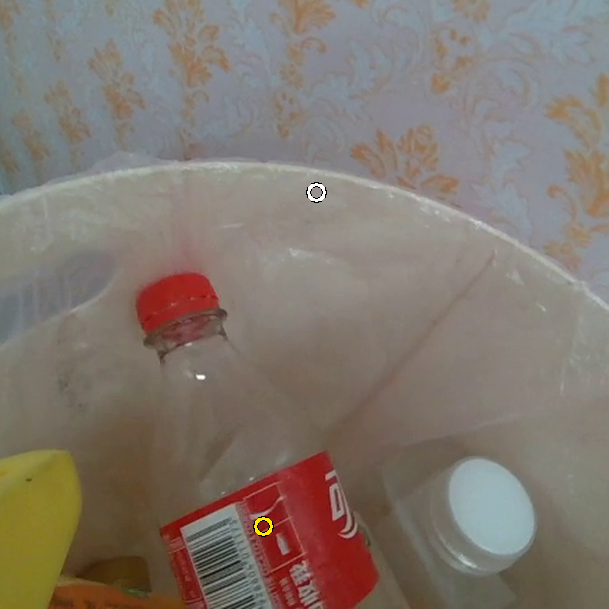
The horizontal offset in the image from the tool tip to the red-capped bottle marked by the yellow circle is 2.6 cm to the left.
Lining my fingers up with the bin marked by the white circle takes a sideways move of 1.3 cm to the left.
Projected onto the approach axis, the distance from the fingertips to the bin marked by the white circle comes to 12.6 cm.
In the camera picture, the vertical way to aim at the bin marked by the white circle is up.
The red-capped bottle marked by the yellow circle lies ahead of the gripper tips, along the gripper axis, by 4.5 cm.
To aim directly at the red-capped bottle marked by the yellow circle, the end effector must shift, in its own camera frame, down.
